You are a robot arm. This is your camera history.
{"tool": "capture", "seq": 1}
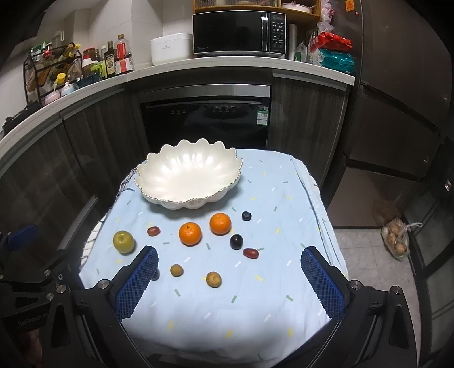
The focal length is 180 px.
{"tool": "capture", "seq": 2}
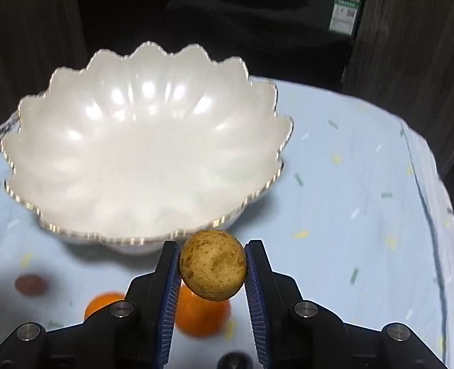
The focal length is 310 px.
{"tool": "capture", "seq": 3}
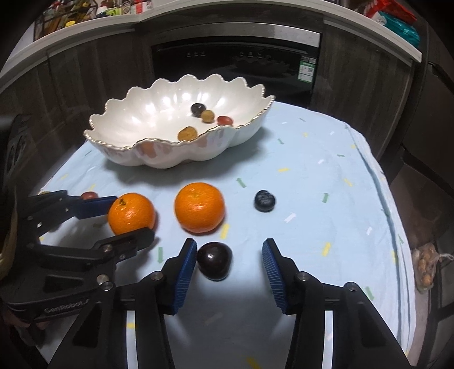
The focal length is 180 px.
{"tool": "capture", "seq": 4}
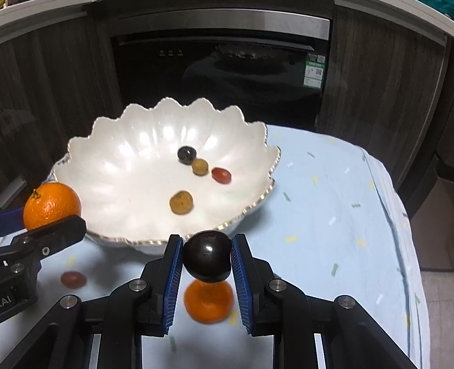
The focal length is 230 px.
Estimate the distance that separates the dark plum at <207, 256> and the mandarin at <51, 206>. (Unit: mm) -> Approximately 103 mm.
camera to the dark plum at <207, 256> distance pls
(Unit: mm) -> 110 mm.
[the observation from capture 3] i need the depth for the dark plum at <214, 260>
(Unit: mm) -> The depth is 113 mm.
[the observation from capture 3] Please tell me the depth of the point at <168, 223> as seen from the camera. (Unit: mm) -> Depth: 157 mm.
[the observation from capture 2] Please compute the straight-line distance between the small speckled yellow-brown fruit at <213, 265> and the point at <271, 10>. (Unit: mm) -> Roughly 526 mm.
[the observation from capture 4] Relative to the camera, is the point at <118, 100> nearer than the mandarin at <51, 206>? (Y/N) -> N
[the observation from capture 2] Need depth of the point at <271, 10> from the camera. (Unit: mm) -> I'd estimate 495 mm.
